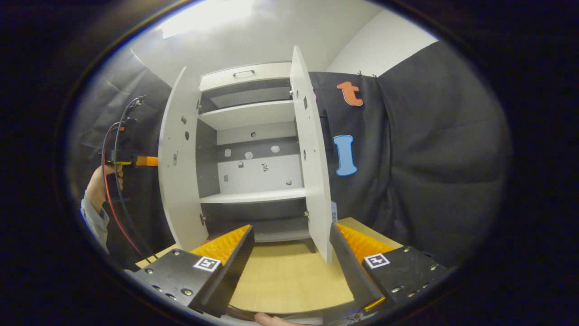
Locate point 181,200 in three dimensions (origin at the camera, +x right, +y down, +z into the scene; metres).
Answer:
(-0.397, 0.141, 0.404)

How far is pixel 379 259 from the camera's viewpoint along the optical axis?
0.063m

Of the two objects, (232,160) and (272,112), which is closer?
(272,112)

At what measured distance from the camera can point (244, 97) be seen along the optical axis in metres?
0.716

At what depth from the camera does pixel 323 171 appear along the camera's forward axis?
317 mm

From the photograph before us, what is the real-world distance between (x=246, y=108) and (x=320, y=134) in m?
0.420

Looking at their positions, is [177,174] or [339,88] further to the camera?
[339,88]

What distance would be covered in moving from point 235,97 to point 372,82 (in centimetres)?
110.4

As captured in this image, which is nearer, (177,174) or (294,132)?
(177,174)

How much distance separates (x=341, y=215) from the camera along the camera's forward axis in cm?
95.6

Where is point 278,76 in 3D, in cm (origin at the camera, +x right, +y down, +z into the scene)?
(-5.8, -49.3, 56.9)

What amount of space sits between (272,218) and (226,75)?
0.998 m

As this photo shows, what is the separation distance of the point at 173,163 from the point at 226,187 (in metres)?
0.459

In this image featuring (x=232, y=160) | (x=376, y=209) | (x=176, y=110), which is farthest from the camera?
(x=376, y=209)

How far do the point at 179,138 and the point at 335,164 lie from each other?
0.888 m

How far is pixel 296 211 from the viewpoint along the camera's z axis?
893 millimetres

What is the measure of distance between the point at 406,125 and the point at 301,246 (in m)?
1.105

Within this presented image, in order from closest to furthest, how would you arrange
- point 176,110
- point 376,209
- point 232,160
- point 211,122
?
point 176,110 < point 211,122 < point 232,160 < point 376,209

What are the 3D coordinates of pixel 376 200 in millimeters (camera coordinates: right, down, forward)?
(662, 295, 950)

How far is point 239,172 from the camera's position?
83.0cm

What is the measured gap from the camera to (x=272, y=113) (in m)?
0.689

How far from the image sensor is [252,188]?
83.5 cm

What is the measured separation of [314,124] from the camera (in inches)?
12.92
